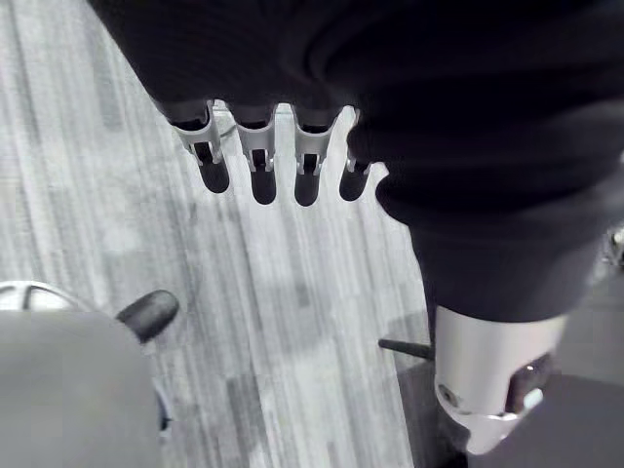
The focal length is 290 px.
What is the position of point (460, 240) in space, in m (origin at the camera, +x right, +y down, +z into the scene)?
(0.027, 0.000, 0.056)

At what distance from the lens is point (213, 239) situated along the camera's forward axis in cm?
61.9

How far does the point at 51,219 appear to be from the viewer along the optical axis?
49.4 cm

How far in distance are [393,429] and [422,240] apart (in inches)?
36.75

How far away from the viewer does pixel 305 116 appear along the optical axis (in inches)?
4.12

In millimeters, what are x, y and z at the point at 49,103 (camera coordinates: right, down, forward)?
(-467, -241, 504)

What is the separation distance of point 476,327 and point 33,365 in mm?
181

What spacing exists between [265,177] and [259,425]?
2.121 ft

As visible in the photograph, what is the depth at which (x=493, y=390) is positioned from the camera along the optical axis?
0.243ft

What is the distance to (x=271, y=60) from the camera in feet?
0.206

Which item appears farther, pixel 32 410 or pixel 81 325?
pixel 81 325

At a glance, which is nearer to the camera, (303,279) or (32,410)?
(32,410)

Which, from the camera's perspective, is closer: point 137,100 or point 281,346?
point 137,100

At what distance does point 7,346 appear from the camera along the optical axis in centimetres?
13.2

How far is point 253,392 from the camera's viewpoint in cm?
64.0

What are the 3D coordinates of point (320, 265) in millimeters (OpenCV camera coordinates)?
(3, 57, 740)

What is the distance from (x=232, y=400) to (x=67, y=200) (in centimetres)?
48.8

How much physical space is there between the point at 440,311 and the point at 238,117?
4.01 inches

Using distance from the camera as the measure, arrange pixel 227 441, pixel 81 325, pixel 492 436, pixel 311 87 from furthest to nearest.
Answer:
1. pixel 227 441
2. pixel 81 325
3. pixel 492 436
4. pixel 311 87

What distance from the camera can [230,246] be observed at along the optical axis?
2.089 ft

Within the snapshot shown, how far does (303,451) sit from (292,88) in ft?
2.651

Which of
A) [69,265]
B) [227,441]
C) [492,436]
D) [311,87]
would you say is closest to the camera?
[311,87]

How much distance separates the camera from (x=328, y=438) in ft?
2.357
